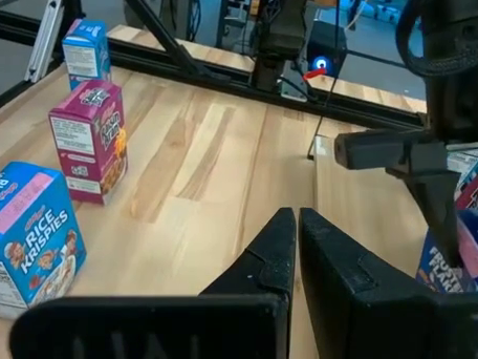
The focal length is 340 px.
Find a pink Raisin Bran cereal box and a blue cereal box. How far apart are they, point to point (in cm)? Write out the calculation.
Pink Raisin Bran cereal box: at (87, 118), depth ≈ 32.5 cm
Blue cereal box: at (11, 237), depth ≈ 22.6 cm
Gap across the image ≈ 9.4 cm
Depth gap = 32.5 − 22.6 = 9.9 cm
Distance = √(gap across the image² + depth gap²) = √(9.4² + 9.9²) = 13.7 cm
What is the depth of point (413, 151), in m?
0.205
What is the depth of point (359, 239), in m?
0.384
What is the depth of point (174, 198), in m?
0.431
